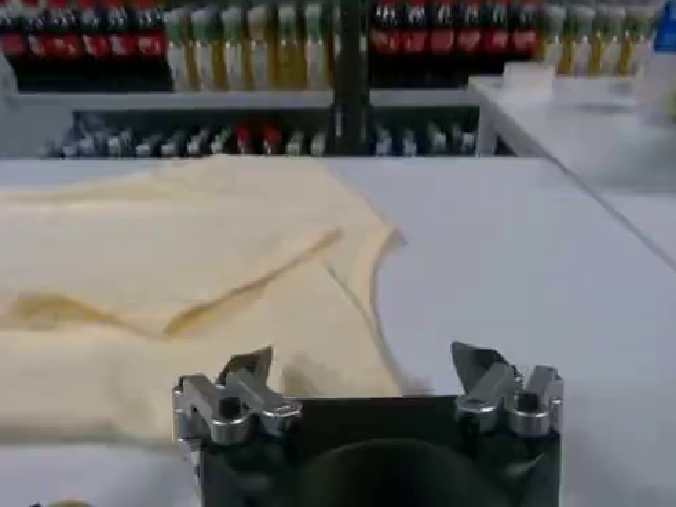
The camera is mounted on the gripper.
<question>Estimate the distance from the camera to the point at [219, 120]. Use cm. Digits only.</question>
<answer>148.2</answer>
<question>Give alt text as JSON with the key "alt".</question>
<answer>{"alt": "A robot gripper over a cream garment on a white table, with shelves of bottles behind"}</answer>
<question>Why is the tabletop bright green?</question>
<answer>The tabletop isn't green; it's white.</answer>
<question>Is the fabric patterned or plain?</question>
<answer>The fabric looks plain, with a few folds and creases.</answer>
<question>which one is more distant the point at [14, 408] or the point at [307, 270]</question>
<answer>point at [307, 270]</answer>
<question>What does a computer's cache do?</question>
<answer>It keeps frequently used data close at hand so it can be reached faster.</answer>
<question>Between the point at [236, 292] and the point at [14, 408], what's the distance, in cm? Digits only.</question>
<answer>13.3</answer>
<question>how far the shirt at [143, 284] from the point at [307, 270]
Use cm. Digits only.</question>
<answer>11.3</answer>
